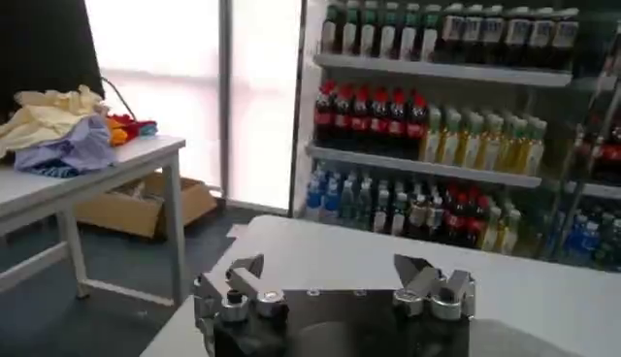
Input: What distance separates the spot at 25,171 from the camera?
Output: It's 67.2 cm away.
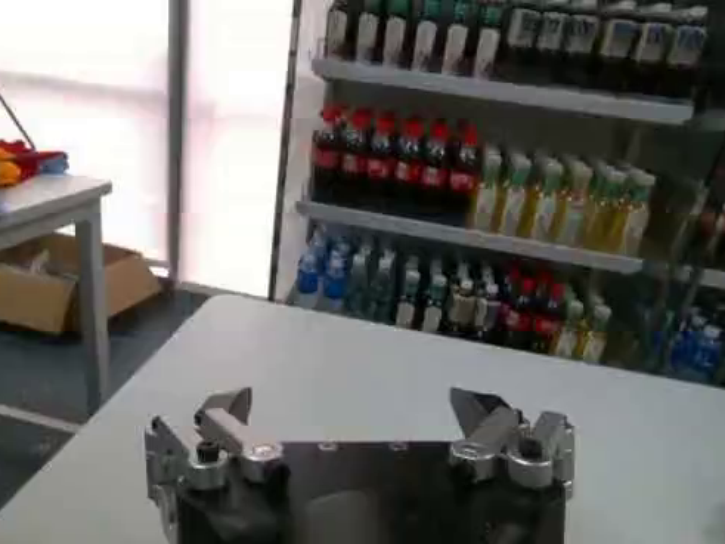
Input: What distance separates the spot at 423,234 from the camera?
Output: It's 128.3 cm away.
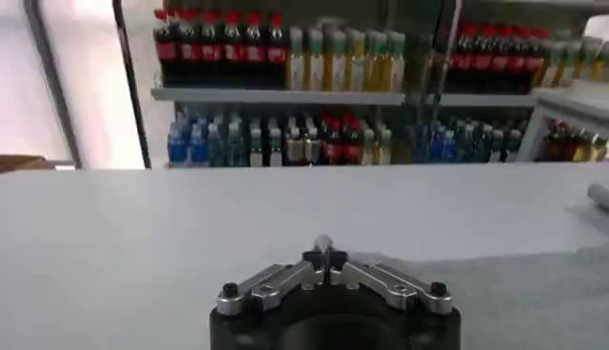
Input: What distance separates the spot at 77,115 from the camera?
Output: It's 166.0 cm away.
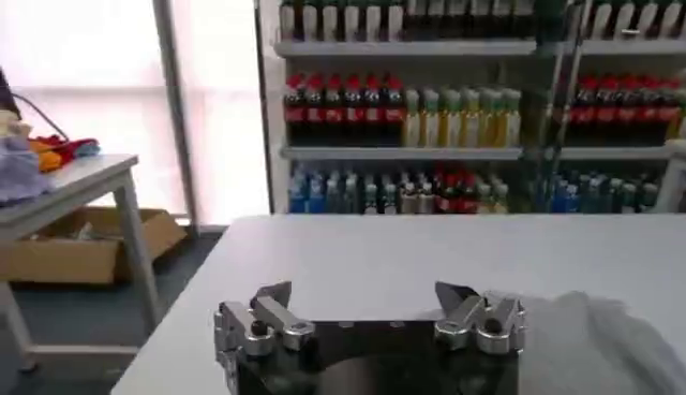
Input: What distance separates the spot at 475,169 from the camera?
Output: It's 150.2 cm away.
